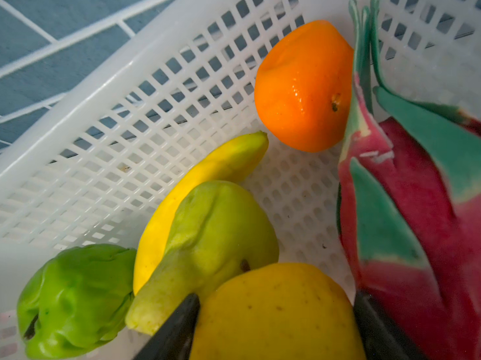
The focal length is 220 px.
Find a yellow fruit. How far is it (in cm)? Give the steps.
Location: (277, 312)
Opposite edges: (199, 313), (353, 313)
Size in the image = 353 − 199 = 154 px
Real size ≈ 5.8 cm
Distance from the camera = focal length × real size / size in the image = 220 × 5.8 / 154 = 8.3 cm
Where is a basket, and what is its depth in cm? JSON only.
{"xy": [91, 125], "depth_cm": 14.3}
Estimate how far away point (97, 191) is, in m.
0.174
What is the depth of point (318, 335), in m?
0.073
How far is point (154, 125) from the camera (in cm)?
16.1
